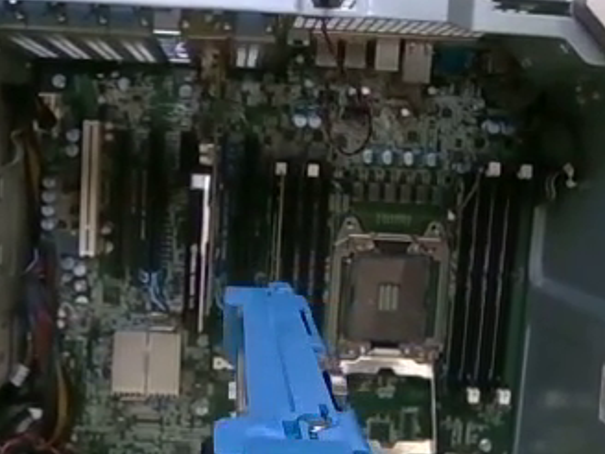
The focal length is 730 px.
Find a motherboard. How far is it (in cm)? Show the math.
Position in the image: (353, 181)
Edge pixels: (32, 262), (521, 278)
Apparent size = √((521 − 32)² + (278 − 262)²) = 489 px
Physical size ≈ 31.7 cm
Depth = focal length × physical size / apparent size = 730 × 31.7 / 489 = 47.3 cm
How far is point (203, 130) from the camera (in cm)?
47.3
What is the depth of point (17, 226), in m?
0.451
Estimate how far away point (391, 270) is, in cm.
48.2
